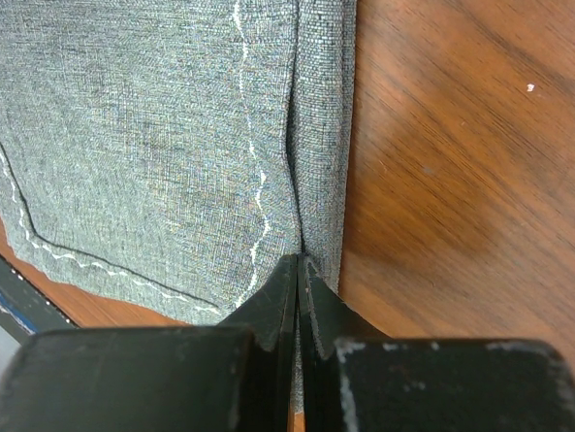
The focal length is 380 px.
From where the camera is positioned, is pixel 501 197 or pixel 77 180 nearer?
pixel 501 197

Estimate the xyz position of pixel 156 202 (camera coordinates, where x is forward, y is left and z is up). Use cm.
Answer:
(19.1, 6.5, 0.7)

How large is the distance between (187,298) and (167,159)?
82mm

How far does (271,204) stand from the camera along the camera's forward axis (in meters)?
0.152

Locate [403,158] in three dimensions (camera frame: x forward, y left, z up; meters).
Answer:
(0.130, -0.040, 0.020)

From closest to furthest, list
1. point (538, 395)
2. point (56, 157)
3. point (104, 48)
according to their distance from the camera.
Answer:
point (538, 395) → point (104, 48) → point (56, 157)

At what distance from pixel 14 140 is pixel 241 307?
20.4cm

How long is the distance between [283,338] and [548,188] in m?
0.095

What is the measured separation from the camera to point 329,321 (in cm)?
8.3

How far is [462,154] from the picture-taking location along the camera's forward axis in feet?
0.395

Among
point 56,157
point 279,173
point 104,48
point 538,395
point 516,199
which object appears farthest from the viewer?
point 56,157

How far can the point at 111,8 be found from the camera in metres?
0.151

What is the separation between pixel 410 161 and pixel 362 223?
0.032 metres

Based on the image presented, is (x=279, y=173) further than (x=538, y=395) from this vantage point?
Yes

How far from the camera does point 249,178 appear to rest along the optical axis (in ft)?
0.509

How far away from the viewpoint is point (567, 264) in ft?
0.395

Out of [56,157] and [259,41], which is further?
[56,157]

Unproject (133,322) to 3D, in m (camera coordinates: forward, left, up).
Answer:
(0.274, 0.110, -0.076)

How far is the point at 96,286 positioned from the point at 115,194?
7.5cm

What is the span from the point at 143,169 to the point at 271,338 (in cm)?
13.7

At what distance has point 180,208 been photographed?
0.603 feet

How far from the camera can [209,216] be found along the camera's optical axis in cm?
17.7

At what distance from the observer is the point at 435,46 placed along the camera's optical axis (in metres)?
0.110
